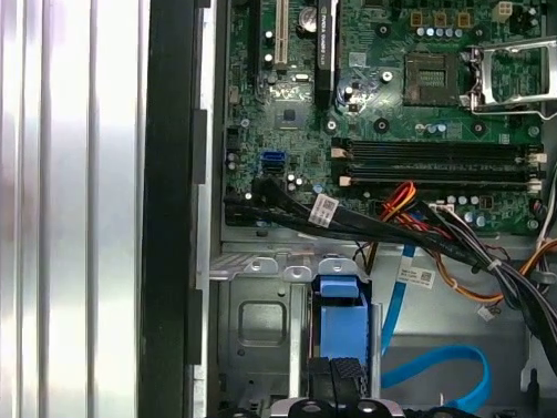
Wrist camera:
the spot at pixel column 392, row 212/the spot at pixel column 104, row 297 farther from lens: spot at pixel column 104, row 297
nearer item, the spot at pixel column 24, row 303 vs the spot at pixel column 175, row 128: spot at pixel column 175, row 128
direct distance the spot at pixel column 104, row 297–the spot at pixel column 396, row 328 (inches): 9.4
lens-to-spot at pixel column 436, row 376 distance (inches): 13.6
the spot at pixel column 436, row 376 distance from the spot at pixel column 392, row 212 (inches): 6.3
